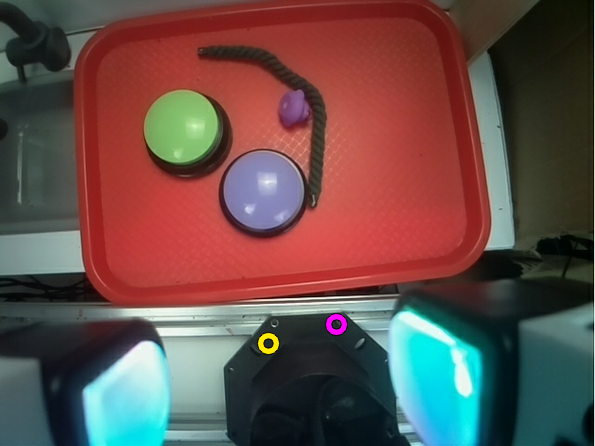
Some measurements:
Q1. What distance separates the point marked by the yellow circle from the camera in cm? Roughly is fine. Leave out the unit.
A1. 27

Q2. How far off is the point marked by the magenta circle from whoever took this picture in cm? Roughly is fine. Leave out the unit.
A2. 28

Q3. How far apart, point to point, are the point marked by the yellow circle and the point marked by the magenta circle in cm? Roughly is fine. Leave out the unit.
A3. 6

